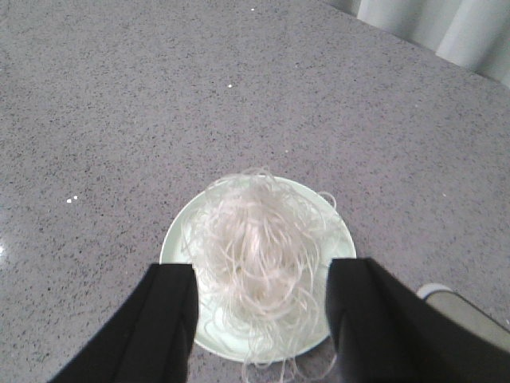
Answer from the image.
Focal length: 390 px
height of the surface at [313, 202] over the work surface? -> Around 0.7 inches.
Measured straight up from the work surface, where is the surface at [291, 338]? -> Around 0.9 inches.
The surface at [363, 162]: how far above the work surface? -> Around 0.0 inches.
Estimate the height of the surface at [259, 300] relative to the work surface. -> Around 2.6 inches.
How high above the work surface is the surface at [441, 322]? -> Around 11.3 inches.
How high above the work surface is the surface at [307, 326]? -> Around 1.1 inches.
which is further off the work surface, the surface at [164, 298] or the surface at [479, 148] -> The surface at [164, 298].
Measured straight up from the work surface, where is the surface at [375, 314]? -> Around 10.9 inches.
